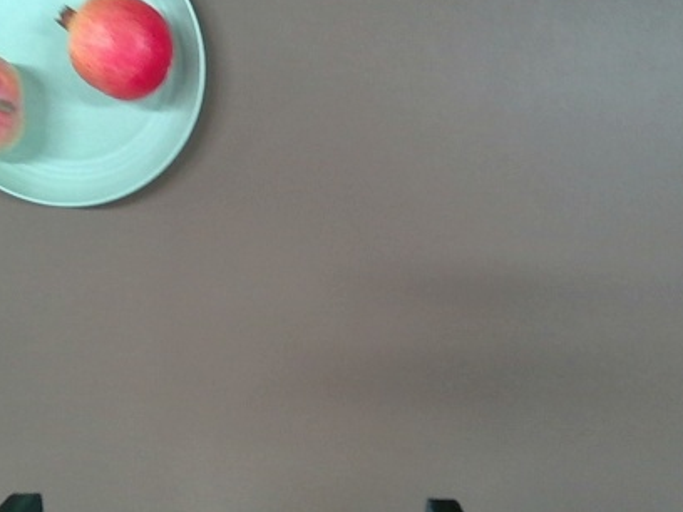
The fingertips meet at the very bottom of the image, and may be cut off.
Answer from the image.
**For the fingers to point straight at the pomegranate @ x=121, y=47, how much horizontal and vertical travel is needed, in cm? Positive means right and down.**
-10.2, -18.6

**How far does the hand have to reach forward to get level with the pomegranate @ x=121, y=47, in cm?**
32.0

